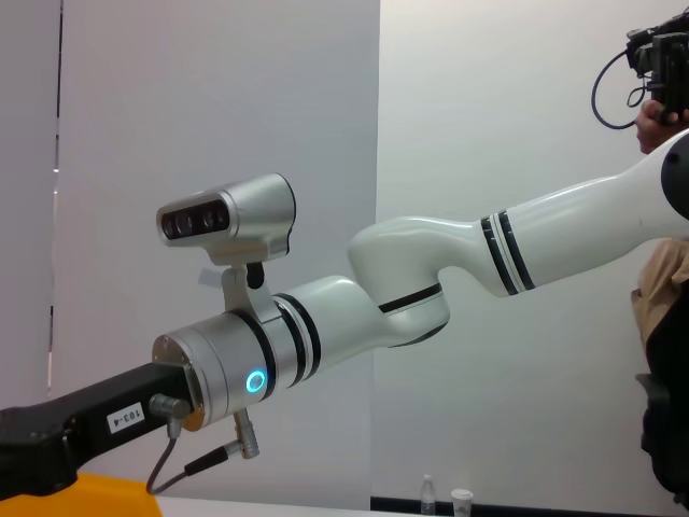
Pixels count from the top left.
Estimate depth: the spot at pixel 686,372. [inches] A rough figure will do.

88 in

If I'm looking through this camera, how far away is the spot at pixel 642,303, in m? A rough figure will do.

2.54 m

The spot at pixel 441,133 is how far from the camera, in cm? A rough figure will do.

244 cm

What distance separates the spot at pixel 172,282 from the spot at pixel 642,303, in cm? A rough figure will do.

221 cm

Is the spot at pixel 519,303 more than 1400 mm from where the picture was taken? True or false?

true

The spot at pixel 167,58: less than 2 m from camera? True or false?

true

